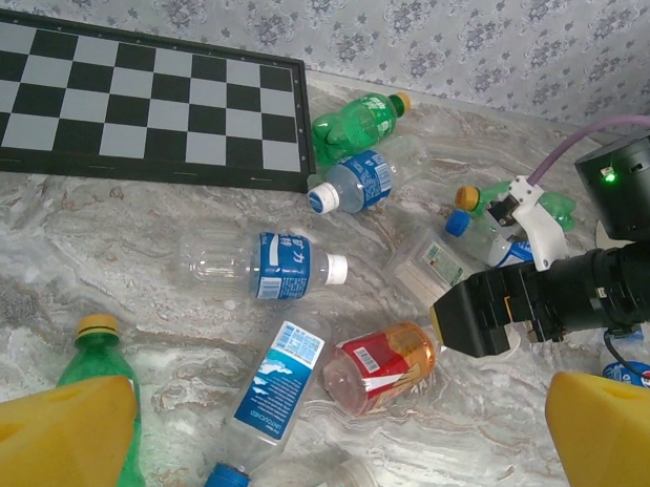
- Need depth of the checkerboard at (139,96) from the camera. Report lengths in centimetres.
- The distance between the lens and the checkerboard at (139,96) is 44.1 centimetres.
- Estimate the distance from the camera to the spot at pixel (419,112). Report lengths in centimetres.
- The camera depth at the spot at pixel (419,112) is 62.1 centimetres.
- How far off is the spot at pixel (121,200) from whoever took this picture in centimetres?
- The estimated depth of the spot at pixel (121,200) from the camera is 42.7 centimetres.
- Range to the spot at pixel (100,357) in centimetres?
- The camera is separated from the spot at pixel (100,357) by 32.4 centimetres.
